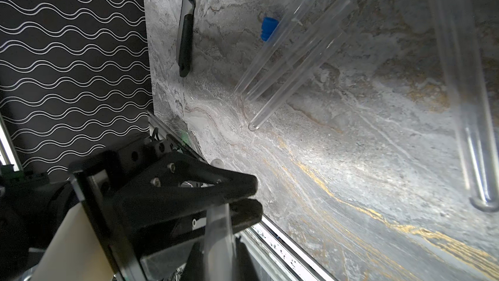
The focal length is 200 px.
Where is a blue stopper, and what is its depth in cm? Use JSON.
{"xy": [269, 24], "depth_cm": 21.9}
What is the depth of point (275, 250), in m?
0.291
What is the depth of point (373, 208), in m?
0.175
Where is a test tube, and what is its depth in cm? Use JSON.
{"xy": [337, 37], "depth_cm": 17.3}
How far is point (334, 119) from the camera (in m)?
0.188
